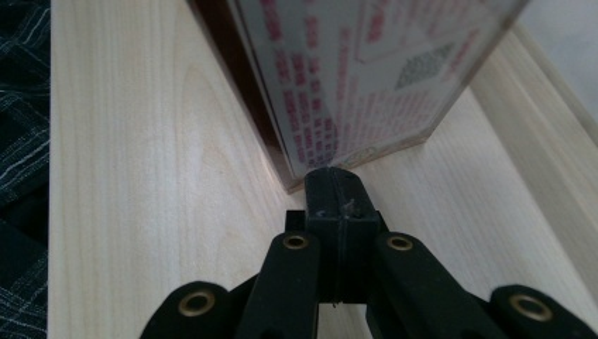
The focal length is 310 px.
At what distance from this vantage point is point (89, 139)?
13.5cm

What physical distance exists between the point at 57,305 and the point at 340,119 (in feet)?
0.399

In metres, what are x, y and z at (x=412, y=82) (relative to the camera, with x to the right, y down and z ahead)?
(0.027, -0.020, 0.072)

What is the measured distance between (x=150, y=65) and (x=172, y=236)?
0.085 metres

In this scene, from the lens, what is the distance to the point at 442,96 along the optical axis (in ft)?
0.279

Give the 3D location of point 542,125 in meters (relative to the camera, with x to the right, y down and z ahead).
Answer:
(0.096, -0.018, 0.120)

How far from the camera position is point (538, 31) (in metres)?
0.132

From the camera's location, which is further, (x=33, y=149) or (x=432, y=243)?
(x=33, y=149)

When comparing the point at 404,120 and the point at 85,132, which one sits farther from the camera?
the point at 85,132

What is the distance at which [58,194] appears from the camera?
127 millimetres

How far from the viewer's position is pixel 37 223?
0.163 m

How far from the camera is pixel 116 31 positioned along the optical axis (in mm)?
157

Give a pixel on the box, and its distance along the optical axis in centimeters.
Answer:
(353, 69), 5.9 centimeters

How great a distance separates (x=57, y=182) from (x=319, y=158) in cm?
11.7

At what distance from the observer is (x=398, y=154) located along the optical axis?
4.74 inches

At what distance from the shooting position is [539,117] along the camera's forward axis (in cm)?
12.1

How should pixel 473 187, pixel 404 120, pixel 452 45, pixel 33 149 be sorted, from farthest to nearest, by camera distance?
pixel 33 149 → pixel 473 187 → pixel 404 120 → pixel 452 45

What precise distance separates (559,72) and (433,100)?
0.079m
